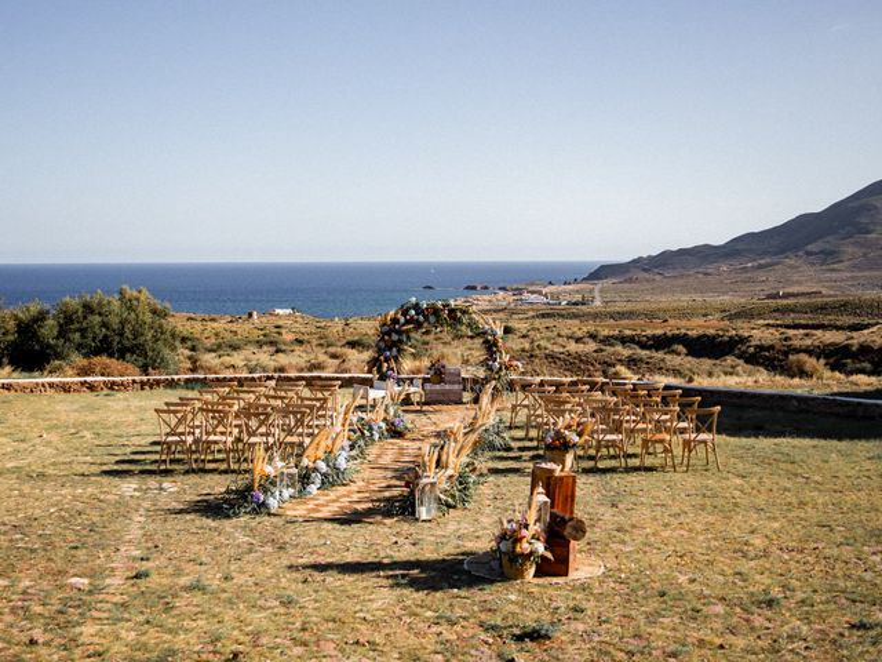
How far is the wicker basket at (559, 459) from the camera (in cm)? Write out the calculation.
Edge pixels: (545, 457), (574, 457)
Real span ≈ 37.2 cm
Span in pixels = 574 - 545 = 29 px
Focal length ≈ 830 px
Distance from the camera = focal length × real span / span in pixels = 830 × 37.2 / 29 = 1064.7 cm
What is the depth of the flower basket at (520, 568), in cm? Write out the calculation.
Edge pixels: (500, 562), (537, 562)
Real span ≈ 32.5 cm
Span in pixels = 537 - 500 = 37 px
Distance from the camera = focal length × real span / span in pixels = 830 × 32.5 / 37 = 729.1 cm
